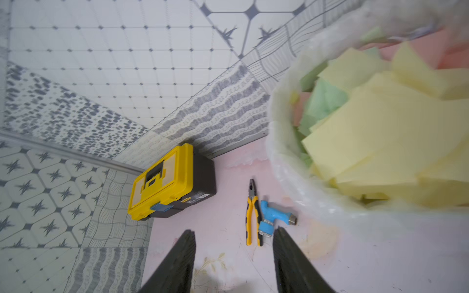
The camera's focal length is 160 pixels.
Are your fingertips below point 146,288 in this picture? no
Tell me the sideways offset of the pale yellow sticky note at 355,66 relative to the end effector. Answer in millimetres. right: 146 mm
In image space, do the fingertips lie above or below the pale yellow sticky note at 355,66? below
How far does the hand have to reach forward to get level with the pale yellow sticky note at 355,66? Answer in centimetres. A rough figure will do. 15 cm
